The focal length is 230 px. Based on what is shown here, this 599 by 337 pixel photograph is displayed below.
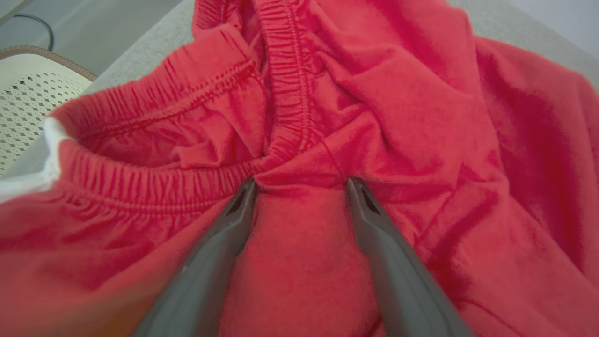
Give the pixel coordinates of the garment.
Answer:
(421, 140)

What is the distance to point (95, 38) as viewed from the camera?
0.444m

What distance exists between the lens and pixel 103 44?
0.448 meters

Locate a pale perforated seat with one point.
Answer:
[28, 98]
